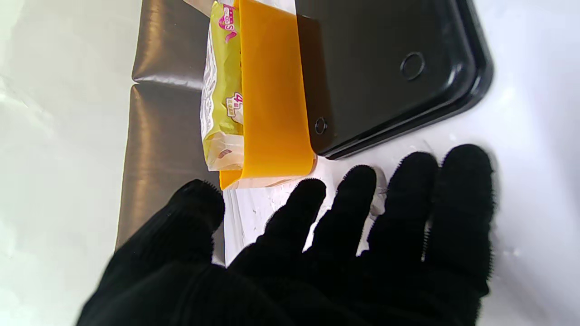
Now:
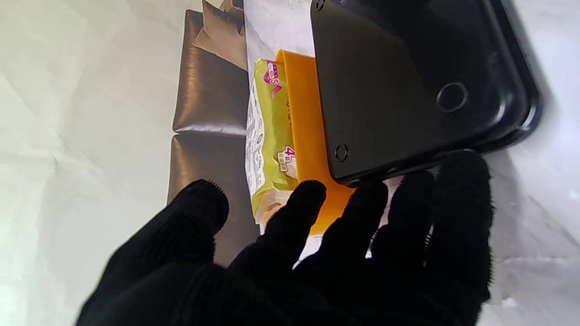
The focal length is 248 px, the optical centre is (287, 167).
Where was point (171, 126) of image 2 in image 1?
[130, 75]
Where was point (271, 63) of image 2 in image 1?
[227, 8]
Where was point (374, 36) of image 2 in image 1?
out of view
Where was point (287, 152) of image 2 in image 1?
[236, 99]
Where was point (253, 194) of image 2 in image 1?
[203, 139]
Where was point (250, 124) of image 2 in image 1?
[207, 72]
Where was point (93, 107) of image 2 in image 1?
[39, 46]
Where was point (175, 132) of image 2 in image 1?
[134, 81]
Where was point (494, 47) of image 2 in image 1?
moved
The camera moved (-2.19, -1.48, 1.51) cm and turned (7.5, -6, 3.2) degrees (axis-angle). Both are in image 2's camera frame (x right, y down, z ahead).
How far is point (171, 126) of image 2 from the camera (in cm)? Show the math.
Match in image 1: (130, 75)
Lens distortion: small
Corrected for the turn = (130, 75) rotated by (-7.5, 6, -3.2) degrees = (165, 122)
Disparity in x = 165 − 171 = -6 px, too small to triangulate
Depth ≈ 55.1 cm
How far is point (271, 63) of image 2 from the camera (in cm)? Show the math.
Match in image 1: (227, 8)
Lens distortion: small
Corrected for the turn = (227, 8) rotated by (-7.5, 6, -3.2) degrees = (250, 56)
Disparity in x = 250 − 271 = -21 px
Pixels from centre = 250 − 287 = -37 px
Depth = (focal length × move right − pixels from centre × move ahead) ÷ disparity = (248 × (-2.19) − (-37) × 1.51) ÷ (-21) = (-543.12 − (-55.87)) ÷ (-21) = -487.25 ÷ (-21) = 23.2 cm
